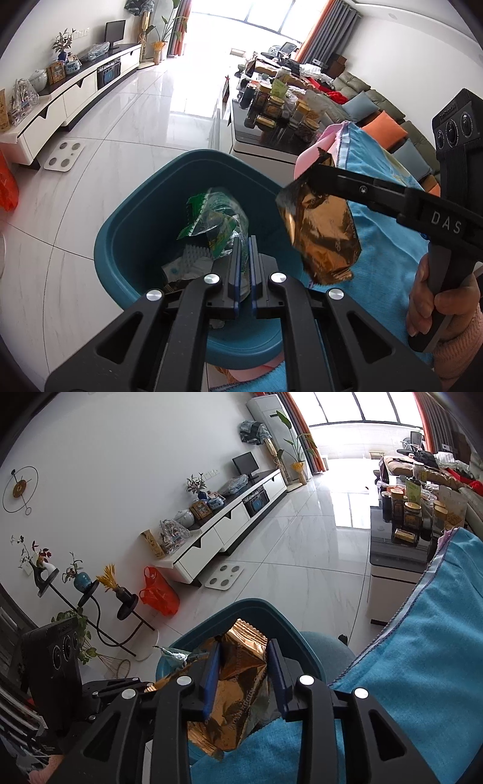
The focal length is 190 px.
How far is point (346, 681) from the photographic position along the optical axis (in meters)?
0.10

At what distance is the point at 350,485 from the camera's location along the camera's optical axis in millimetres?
1817

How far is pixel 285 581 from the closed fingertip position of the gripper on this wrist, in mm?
1097

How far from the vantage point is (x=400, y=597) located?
0.51m

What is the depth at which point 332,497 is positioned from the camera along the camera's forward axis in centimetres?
174.5

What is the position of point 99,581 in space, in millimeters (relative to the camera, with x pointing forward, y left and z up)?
(989, 988, 133)

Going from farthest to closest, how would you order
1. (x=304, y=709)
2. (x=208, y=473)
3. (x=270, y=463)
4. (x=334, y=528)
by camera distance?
(x=270, y=463) > (x=208, y=473) > (x=334, y=528) > (x=304, y=709)

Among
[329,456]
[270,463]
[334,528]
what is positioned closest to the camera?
[334,528]

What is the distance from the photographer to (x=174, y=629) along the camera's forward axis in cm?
133.2

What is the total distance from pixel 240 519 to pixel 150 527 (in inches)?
33.97

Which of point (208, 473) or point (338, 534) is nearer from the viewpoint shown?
point (338, 534)

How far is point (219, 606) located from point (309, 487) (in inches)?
87.11

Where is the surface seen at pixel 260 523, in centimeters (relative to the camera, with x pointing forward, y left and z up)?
(188.9, -18.7, 83.5)

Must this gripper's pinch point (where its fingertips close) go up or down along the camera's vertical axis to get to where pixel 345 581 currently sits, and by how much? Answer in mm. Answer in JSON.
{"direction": "up", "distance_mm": 153}

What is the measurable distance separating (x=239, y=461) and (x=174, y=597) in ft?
5.99

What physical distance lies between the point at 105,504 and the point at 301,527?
173.5 centimetres

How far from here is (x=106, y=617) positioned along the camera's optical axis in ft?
4.00

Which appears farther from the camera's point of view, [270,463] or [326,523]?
[270,463]

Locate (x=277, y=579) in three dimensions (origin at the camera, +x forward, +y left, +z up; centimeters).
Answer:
(122.6, -22.7, 14.2)

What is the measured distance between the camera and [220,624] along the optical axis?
0.29 metres

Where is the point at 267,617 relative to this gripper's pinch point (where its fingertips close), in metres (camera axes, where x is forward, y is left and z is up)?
(0.126, -0.031, 0.012)

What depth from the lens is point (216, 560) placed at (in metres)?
1.72

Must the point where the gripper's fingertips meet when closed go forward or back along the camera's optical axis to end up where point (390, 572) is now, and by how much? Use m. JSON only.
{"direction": "forward", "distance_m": 0.372}

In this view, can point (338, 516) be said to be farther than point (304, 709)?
Yes

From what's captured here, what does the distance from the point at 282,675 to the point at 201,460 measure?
2.20 m

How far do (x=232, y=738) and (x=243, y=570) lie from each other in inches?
54.43

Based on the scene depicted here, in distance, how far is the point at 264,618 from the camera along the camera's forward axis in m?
0.26
